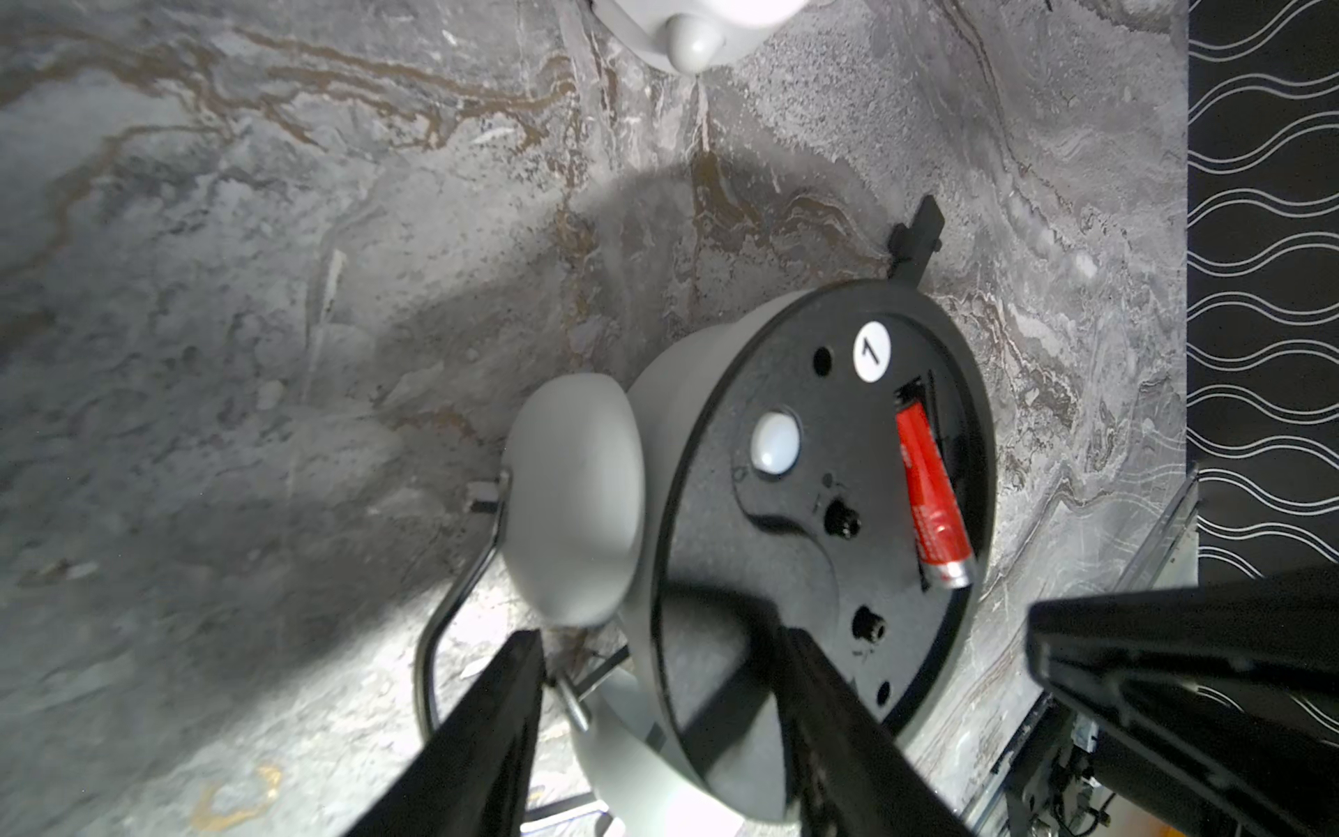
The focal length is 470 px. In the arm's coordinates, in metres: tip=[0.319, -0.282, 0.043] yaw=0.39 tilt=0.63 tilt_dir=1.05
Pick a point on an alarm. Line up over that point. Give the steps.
Alarm: pixel (761, 535)
Where the gripper would land: (660, 661)
Offset right in the picture: about 0.018 m
Offset up in the picture: about 0.025 m
Picture right, in the arm's axes = (cos(yaw), sin(yaw)) = (cos(0.39), sin(0.39)) = (0.925, 0.380)
Picture up, in the arm's axes = (-sin(yaw), cos(yaw)) = (-0.380, 0.925)
Move = offset right * picture right + offset up * picture up = 0.018 * (0.925, 0.380) + 0.025 * (-0.380, 0.925) = (0.007, 0.030) m
Goal = tip + move = (0.319, -0.282) + (0.007, 0.030) = (0.326, -0.252) m
Distance to move = sqrt(0.007^2 + 0.030^2) = 0.031 m
Lined up already (within 0.02 m)? 0.031 >= 0.02, so no
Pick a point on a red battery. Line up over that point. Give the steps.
Red battery: pixel (932, 500)
Where the gripper would land: (660, 661)
Offset right in the picture: about 0.069 m
Offset up in the picture: about 0.025 m
Picture right, in the arm's axes = (cos(yaw), sin(yaw)) = (cos(0.39), sin(0.39)) = (0.925, 0.380)
Picture up, in the arm's axes = (-sin(yaw), cos(yaw)) = (-0.380, 0.925)
Move = offset right * picture right + offset up * picture up = 0.069 * (0.925, 0.380) + 0.025 * (-0.380, 0.925) = (0.054, 0.049) m
Goal = tip + move = (0.319, -0.282) + (0.054, 0.049) = (0.373, -0.233) m
Distance to move = sqrt(0.054^2 + 0.049^2) = 0.073 m
Lined up already (within 0.02 m)? 0.073 >= 0.02, so no
